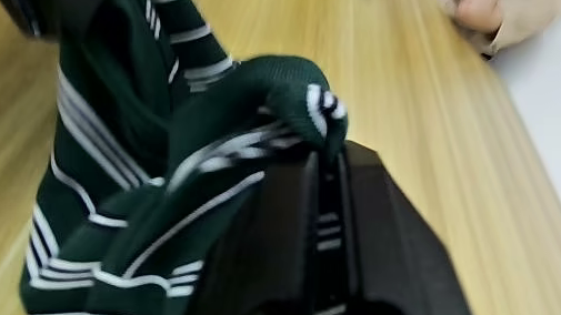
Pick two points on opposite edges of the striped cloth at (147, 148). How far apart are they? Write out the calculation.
Actual size ≈ 13.1 cm
Edges: (25, 307), (224, 51)
Size in pixels = √((224 - 25)² + (307 - 51)²) = 324 px
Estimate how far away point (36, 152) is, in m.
0.122
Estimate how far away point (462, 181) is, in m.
0.407
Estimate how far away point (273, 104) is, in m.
0.087
